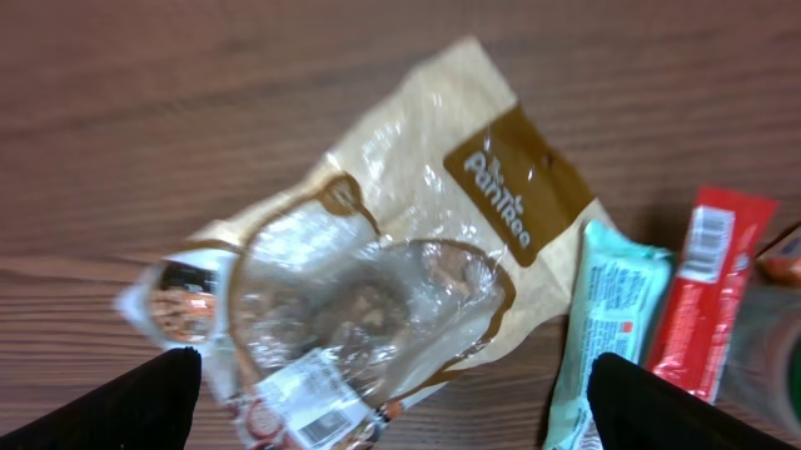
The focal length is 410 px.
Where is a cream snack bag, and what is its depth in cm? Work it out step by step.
Pixel: (384, 275)
Endpoints: (215, 394), (549, 147)
Apparent size = sqrt((549 - 215)^2 + (394 - 147)^2) = 415 px
True size ≈ 21.6 cm
Depth = focal length * true size / apparent size = 410 * 21.6 / 415 = 21.3 cm
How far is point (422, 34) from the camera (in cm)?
22.6
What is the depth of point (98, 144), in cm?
22.7
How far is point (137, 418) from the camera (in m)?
0.074
